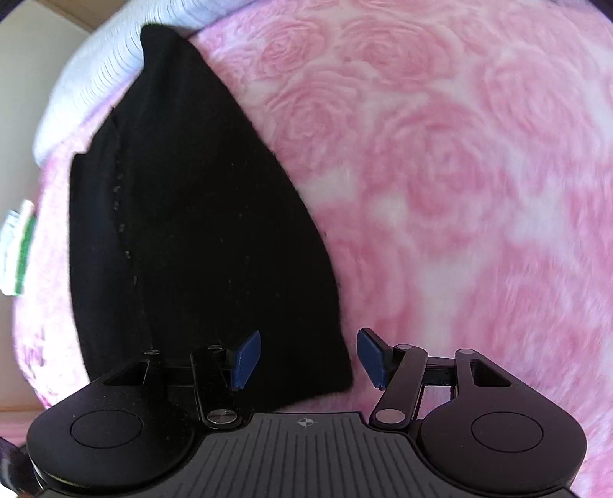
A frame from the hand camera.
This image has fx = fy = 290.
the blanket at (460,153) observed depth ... 17.5 cm.
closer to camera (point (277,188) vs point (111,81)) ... Point (277,188).
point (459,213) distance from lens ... 16.9 cm.
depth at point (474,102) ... 17.4 cm.
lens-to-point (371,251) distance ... 18.9 cm.
